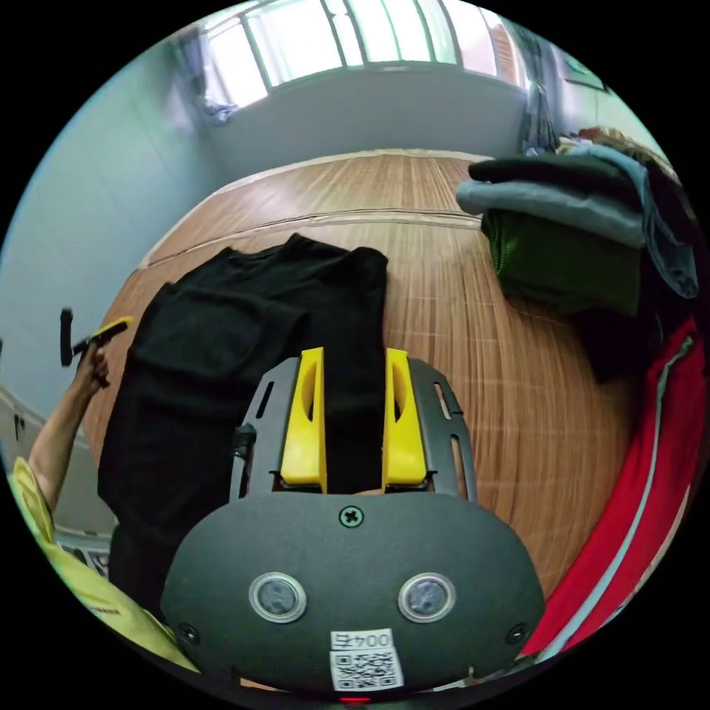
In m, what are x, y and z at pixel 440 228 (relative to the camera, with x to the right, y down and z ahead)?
(0.192, -0.291, 0.375)

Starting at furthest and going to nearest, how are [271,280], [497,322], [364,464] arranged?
[271,280] > [497,322] > [364,464]

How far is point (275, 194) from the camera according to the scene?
0.650 metres

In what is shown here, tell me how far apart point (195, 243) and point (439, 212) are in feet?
2.875

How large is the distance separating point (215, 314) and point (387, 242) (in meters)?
0.376

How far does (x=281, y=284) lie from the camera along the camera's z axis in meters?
0.362

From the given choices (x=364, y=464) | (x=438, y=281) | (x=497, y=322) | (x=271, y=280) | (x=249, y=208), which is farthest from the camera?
(x=249, y=208)

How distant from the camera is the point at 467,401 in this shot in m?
0.229

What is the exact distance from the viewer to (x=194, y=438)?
0.828 feet

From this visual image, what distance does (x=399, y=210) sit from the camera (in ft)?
1.396

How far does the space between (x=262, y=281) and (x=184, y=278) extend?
346 mm

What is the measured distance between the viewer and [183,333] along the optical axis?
1.162 feet

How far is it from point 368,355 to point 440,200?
51.0cm

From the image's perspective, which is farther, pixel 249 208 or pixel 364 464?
pixel 249 208

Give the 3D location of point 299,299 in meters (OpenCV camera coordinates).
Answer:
(-0.090, -0.103, 0.331)

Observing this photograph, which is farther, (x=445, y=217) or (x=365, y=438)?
(x=445, y=217)

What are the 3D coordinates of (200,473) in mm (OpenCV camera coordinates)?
(-226, 167, 231)

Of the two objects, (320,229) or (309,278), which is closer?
(309,278)

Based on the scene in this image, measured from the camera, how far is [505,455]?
0.624 ft

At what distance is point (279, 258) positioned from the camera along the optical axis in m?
0.399

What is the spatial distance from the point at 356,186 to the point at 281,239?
0.349m

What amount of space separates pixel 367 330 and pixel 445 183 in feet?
2.106

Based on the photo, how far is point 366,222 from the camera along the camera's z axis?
42.1 cm
